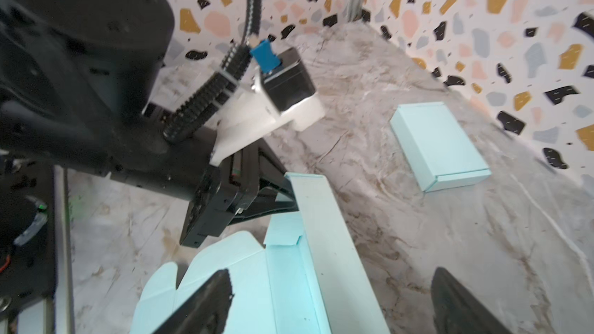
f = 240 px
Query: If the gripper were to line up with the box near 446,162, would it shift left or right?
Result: right
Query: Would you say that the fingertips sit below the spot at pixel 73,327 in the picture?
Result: no
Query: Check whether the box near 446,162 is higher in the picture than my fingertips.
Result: yes
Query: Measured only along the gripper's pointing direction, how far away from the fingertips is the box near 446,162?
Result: 26.6 cm
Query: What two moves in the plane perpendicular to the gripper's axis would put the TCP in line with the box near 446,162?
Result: right 18.9 cm; down 10.7 cm
